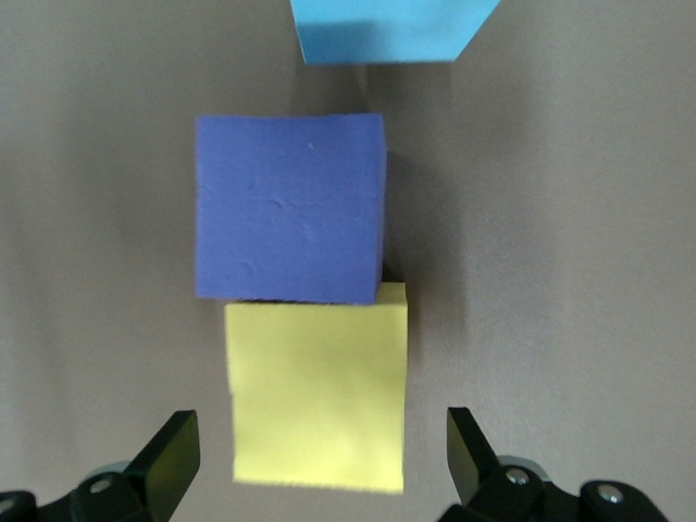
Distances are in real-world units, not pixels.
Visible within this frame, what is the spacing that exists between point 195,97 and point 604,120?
0.182 meters

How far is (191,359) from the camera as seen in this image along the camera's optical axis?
207 millimetres

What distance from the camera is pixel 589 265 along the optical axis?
183 mm

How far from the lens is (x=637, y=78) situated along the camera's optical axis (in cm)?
17.5

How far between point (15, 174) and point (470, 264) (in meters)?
0.226

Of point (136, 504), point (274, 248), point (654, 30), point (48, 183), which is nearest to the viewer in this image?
point (136, 504)

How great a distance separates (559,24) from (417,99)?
67 millimetres

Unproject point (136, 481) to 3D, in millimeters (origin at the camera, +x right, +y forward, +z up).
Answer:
(-57, 111, -58)

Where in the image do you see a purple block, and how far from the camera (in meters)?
[288, 207], 0.126 meters

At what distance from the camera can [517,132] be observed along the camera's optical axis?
18.2cm

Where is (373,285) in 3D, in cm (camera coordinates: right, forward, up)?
(0.7, 12.7, -0.7)

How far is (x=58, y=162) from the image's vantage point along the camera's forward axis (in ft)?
0.673

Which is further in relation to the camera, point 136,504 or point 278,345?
point 278,345

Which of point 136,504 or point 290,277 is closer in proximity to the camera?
point 136,504

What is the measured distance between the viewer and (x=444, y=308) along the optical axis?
0.191 m

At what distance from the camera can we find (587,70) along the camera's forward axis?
177 millimetres

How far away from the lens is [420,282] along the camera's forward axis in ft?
0.628

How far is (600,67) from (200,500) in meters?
0.276

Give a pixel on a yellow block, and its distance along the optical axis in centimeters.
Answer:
(319, 390), 13.6 centimeters

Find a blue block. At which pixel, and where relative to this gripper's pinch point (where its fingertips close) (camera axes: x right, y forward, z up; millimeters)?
(386, 26), offset (23, -19, 142)
